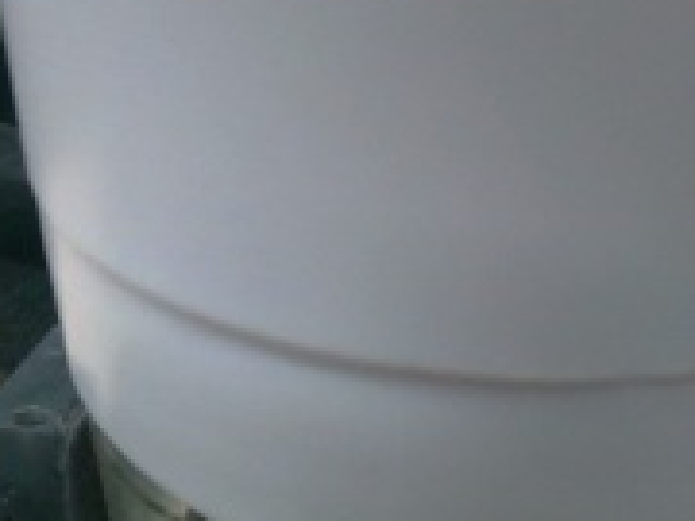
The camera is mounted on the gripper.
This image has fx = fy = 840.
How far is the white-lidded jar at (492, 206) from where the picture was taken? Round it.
I'd say 0.04 metres.
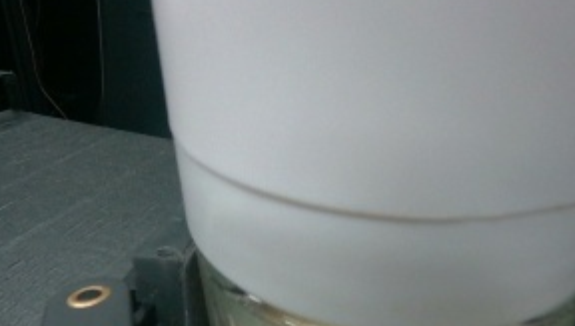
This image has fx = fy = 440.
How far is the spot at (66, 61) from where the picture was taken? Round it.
I'd say 1.47 metres.
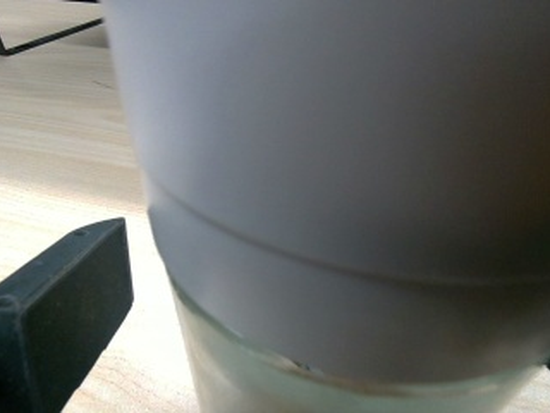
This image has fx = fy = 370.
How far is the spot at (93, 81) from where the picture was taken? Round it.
I'd say 0.30 metres.
